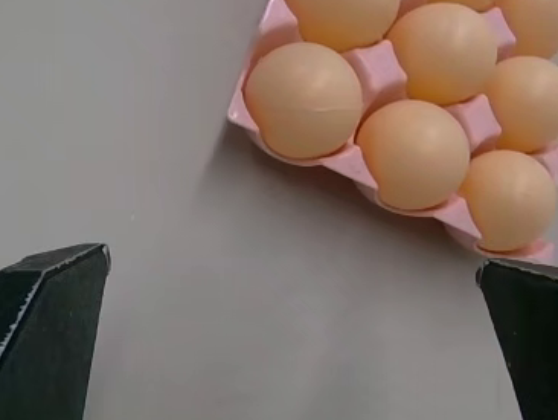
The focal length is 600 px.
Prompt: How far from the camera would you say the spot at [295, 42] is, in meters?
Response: 0.220m.

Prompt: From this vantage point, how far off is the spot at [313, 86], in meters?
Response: 0.197m.

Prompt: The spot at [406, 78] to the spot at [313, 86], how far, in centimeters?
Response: 4.8cm.

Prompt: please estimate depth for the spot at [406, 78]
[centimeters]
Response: 22.7cm.

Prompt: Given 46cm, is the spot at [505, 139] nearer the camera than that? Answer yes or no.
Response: Yes.

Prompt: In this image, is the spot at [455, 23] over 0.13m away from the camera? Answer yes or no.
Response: Yes.

